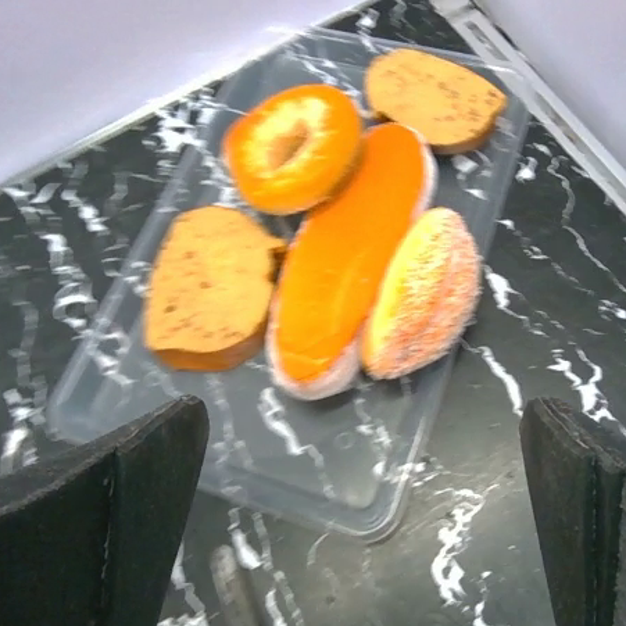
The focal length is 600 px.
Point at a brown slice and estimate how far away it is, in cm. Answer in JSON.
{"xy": [217, 260], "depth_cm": 42.2}
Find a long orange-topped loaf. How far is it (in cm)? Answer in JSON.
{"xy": [353, 232], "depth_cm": 39.7}
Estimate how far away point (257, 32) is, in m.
0.528
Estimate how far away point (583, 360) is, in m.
0.401
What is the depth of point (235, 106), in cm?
50.7
